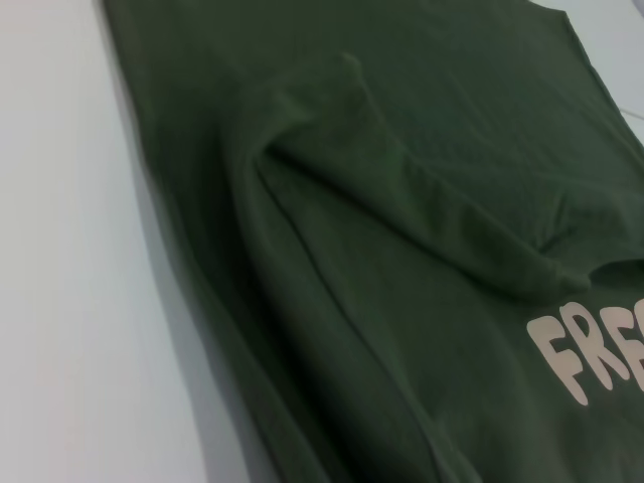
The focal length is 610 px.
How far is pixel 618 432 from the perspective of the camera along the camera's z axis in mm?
307

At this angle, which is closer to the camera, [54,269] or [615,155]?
[54,269]

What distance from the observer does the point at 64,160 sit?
20.9cm

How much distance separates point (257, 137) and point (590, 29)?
23.31 inches

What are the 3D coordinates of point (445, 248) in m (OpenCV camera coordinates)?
(0.064, 0.001, 0.302)

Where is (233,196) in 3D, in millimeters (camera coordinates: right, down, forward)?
(-32, -19, 240)

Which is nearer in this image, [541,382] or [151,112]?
[151,112]

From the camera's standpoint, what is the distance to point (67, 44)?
237 millimetres

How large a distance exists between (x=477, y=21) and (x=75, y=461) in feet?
1.492

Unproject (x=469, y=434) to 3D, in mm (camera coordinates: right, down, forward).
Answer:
(61, 75, 244)

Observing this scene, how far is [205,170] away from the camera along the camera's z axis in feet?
0.797

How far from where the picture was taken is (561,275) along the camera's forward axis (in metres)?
0.348

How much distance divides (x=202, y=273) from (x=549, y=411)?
0.576 ft

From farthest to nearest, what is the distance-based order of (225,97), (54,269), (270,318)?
(225,97)
(270,318)
(54,269)

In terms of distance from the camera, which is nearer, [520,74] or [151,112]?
[151,112]

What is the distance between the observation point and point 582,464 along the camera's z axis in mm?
278

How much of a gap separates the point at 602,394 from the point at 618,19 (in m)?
0.674

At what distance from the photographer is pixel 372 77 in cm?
36.0

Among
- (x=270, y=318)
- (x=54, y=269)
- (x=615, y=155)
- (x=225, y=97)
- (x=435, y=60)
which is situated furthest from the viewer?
(x=615, y=155)

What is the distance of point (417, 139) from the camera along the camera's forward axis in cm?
35.0

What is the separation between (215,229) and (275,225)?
23 mm

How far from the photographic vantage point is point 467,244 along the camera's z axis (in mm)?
314

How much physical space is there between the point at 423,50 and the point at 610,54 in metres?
0.386
